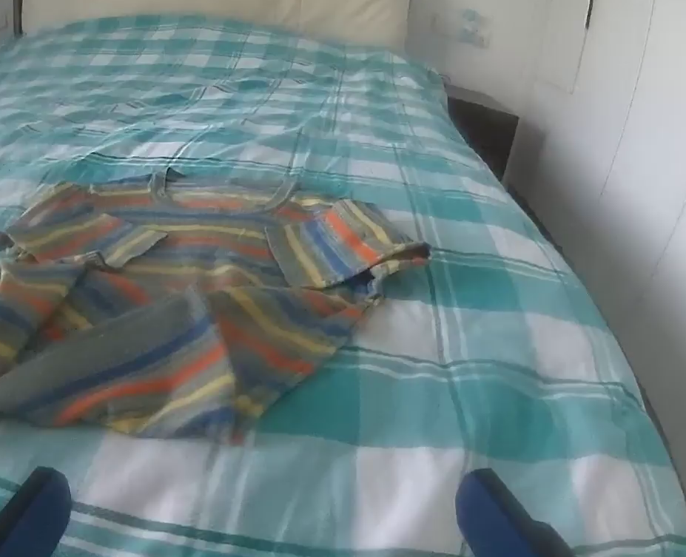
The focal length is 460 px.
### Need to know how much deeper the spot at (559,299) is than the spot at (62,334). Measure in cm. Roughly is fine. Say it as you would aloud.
Fifteen centimetres.

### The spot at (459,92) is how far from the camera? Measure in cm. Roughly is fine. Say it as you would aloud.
One hundred sixty-nine centimetres.

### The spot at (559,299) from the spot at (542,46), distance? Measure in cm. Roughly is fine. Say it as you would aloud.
One hundred eighty-six centimetres.

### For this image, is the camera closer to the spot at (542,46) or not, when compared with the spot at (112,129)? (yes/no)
No.

